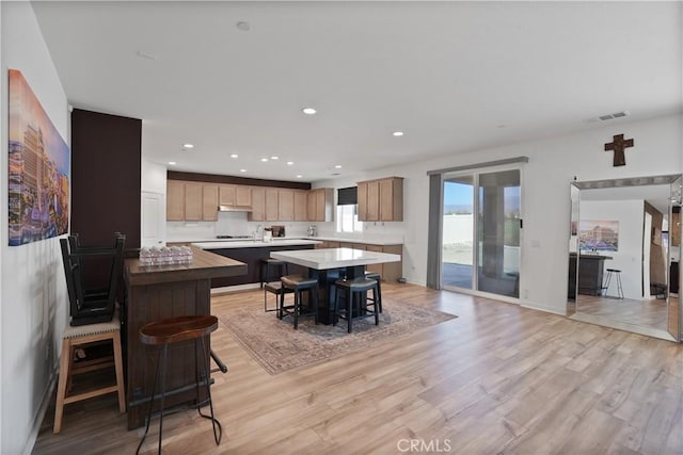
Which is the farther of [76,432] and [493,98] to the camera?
[493,98]

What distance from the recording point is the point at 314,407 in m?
2.32

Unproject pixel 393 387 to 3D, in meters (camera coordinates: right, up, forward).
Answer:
(0.42, -1.29, 2.60)

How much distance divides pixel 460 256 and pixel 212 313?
4387 mm

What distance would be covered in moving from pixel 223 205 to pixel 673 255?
8429mm

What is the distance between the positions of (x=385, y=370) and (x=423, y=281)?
3942mm

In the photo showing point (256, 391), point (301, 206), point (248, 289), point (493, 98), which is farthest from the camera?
point (301, 206)

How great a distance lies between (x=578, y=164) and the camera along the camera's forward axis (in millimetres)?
4512

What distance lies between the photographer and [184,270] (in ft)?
6.98

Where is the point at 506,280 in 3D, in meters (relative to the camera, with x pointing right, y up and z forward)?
(2.78, -0.90, 5.44)

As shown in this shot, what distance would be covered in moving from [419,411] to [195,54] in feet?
10.2

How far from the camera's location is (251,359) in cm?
311

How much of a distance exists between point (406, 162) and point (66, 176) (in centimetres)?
556

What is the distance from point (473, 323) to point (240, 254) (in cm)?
400

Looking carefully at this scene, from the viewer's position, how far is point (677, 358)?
320 centimetres

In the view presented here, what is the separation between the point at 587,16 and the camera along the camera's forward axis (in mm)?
2006

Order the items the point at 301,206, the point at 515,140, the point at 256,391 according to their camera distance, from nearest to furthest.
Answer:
1. the point at 256,391
2. the point at 515,140
3. the point at 301,206

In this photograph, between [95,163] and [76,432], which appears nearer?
[76,432]

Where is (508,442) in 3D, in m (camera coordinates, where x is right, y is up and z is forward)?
(1.02, -1.31, 1.97)

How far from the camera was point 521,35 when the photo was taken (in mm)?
2203

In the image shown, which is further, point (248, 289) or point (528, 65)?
point (248, 289)

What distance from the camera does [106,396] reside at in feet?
7.97

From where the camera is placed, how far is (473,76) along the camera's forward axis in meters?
2.82
